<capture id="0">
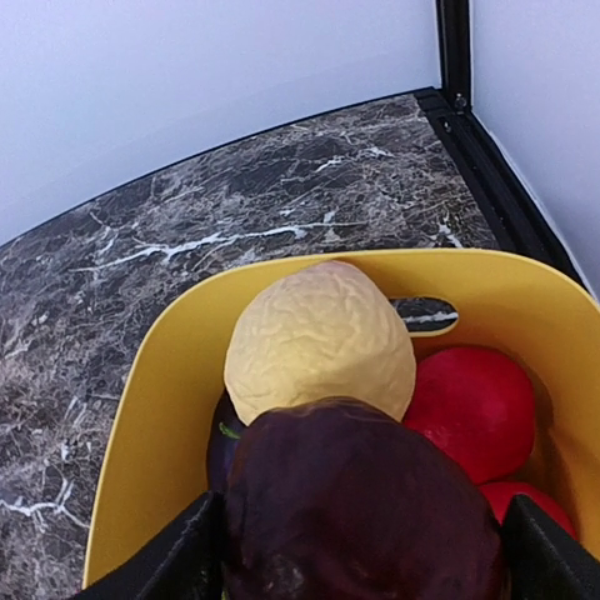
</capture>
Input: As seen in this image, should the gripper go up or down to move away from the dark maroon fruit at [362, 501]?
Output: down
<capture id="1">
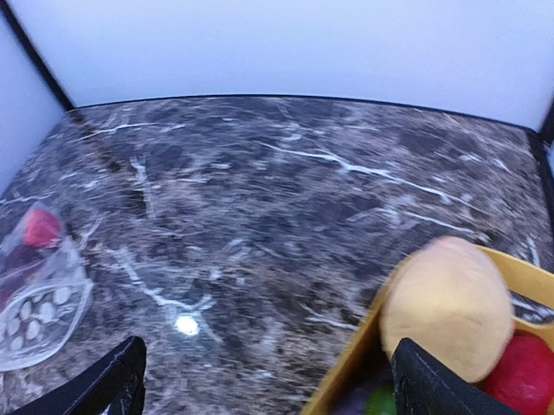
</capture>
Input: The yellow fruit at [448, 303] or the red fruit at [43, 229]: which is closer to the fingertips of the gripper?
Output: yellow fruit
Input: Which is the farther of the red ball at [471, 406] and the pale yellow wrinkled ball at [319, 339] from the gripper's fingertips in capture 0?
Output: red ball
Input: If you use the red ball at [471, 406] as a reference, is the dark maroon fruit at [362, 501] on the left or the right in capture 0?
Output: left
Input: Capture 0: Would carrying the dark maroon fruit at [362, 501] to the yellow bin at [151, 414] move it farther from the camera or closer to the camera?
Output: farther
